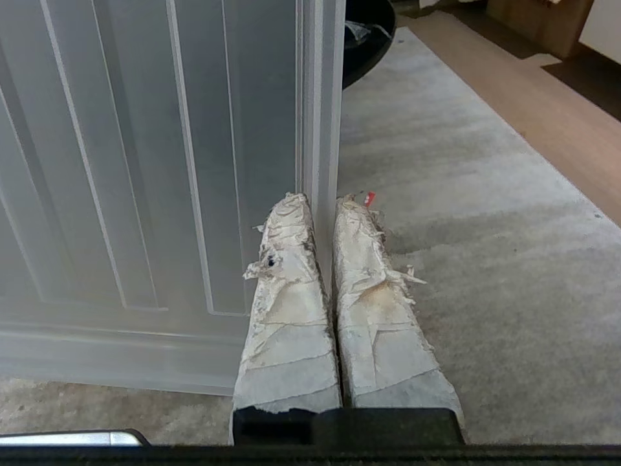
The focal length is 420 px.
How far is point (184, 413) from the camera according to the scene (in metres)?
0.727

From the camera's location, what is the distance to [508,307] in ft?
2.794

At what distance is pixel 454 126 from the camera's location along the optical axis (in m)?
1.309

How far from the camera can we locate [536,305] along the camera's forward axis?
2.802ft

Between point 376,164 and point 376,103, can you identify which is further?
point 376,103

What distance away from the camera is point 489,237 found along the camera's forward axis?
984 millimetres

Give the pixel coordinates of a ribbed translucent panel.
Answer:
(83, 161)

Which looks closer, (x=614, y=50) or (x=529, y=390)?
(x=529, y=390)

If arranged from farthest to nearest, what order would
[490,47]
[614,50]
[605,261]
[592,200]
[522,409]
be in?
1. [490,47]
2. [614,50]
3. [592,200]
4. [605,261]
5. [522,409]

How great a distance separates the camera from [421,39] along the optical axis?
5.745ft

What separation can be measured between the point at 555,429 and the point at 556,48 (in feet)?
4.614

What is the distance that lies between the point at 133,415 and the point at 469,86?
4.632ft

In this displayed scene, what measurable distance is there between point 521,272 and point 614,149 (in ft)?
1.867

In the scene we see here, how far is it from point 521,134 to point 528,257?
0.493m

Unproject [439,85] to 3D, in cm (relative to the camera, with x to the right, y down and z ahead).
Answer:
(44.7, -51.2, 148.6)

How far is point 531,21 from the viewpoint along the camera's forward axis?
1.638 m

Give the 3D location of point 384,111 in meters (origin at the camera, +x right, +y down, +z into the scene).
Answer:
(0.240, -0.398, 1.392)

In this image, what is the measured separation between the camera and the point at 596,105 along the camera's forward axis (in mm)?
1348
